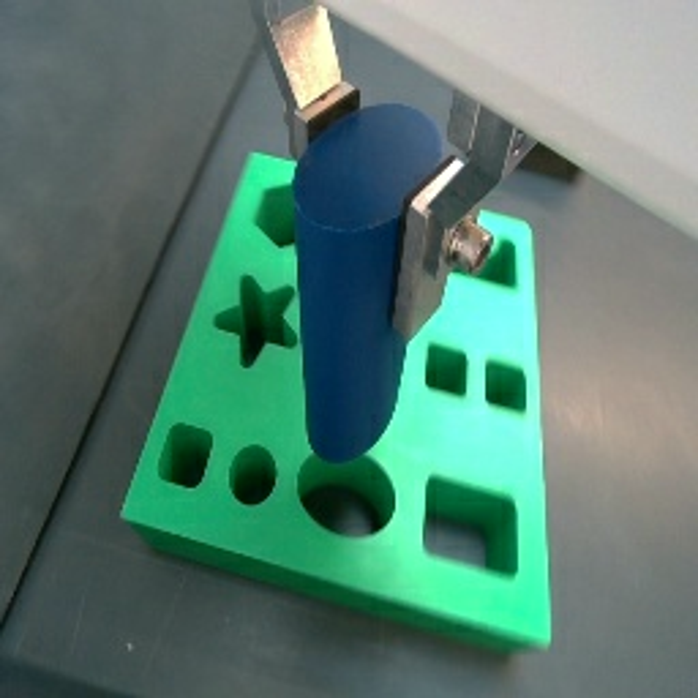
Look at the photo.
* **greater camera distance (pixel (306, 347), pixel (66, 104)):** Pixel (66, 104)
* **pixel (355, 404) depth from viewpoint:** 157 millimetres
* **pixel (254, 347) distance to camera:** 328 millimetres
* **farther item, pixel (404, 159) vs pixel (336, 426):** Pixel (336, 426)
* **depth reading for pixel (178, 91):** 396 millimetres
